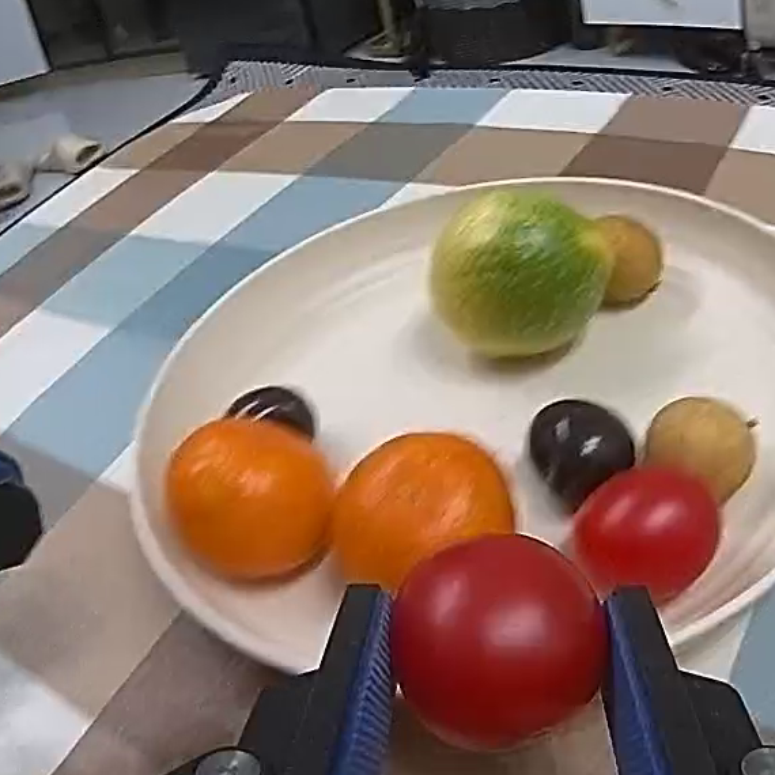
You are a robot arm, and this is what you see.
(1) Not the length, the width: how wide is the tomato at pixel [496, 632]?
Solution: 3.0 cm
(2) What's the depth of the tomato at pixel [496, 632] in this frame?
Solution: 10.8 cm
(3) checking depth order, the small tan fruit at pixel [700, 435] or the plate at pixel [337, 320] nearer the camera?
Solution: The small tan fruit
